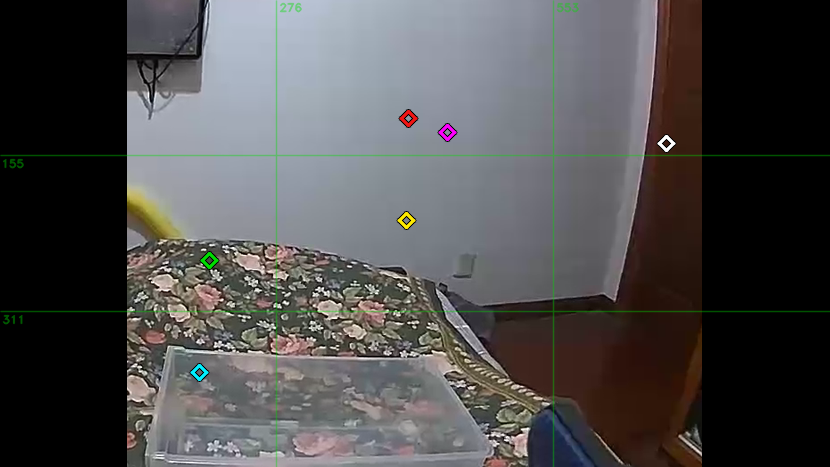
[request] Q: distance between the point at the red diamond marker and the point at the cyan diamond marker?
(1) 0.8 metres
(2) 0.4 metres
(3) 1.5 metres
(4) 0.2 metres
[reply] 3
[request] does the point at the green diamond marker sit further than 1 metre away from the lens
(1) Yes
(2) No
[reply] 2
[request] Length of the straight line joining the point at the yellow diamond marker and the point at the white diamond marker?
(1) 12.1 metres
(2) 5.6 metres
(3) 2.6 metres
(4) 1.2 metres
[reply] 4
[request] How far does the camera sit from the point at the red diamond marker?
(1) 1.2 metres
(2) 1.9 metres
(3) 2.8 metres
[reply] 2
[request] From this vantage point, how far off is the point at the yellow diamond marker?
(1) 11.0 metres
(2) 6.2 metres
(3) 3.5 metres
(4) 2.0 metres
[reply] 4
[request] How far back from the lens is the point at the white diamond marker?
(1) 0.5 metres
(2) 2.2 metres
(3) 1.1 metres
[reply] 2
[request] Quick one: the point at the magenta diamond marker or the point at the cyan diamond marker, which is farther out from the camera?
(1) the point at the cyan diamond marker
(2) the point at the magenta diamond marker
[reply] 2
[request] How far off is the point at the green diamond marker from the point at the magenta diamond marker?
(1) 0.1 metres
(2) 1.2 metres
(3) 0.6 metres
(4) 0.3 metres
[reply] 2
